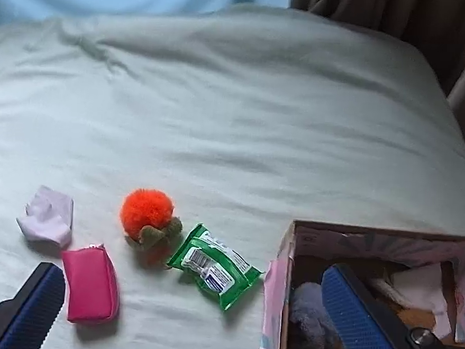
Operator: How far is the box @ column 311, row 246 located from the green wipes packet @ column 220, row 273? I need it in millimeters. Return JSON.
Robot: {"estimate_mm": 120}
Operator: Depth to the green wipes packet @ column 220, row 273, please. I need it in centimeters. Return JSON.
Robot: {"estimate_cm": 39.5}
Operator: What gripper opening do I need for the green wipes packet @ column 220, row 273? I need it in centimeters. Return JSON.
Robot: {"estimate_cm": 6.6}
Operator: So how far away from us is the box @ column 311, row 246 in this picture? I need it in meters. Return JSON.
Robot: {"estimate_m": 0.385}
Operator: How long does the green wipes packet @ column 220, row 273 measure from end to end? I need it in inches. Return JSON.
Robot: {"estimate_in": 4.0}
